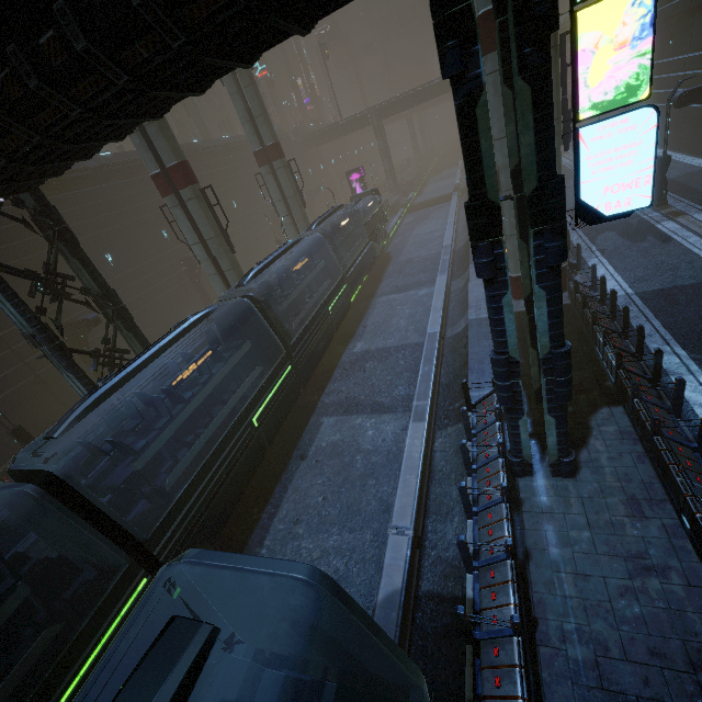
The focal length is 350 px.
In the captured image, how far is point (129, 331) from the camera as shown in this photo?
13.6m

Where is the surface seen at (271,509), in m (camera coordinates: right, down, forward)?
(-2.69, 5.37, 11.89)

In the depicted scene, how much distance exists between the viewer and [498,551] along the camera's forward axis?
259 inches

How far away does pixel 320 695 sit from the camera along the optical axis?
148 inches

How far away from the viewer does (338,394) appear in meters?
16.3

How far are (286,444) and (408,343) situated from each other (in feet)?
25.7

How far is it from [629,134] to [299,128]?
218 ft

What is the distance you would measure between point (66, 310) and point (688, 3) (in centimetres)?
4436

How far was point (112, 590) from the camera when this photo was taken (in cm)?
740

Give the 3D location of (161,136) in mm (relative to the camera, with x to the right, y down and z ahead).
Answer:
(-8751, -9918, 16234)

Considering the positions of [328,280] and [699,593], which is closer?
[699,593]

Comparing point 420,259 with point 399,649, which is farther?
point 420,259

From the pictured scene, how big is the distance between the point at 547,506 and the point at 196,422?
451 inches

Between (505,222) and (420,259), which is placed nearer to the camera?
(505,222)

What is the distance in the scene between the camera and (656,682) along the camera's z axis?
5254 mm

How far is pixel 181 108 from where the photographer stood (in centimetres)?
4941

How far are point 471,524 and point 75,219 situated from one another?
30295 mm

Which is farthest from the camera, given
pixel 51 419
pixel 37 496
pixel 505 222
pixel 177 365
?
pixel 51 419

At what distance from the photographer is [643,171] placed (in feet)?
16.0

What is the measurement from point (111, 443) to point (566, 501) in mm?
10794

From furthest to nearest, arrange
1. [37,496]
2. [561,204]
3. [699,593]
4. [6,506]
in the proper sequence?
[6,506] → [37,496] → [699,593] → [561,204]

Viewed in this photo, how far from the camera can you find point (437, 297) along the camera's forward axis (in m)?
19.7

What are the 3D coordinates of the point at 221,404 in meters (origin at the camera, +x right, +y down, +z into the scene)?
(-4.95, 2.02, 13.36)
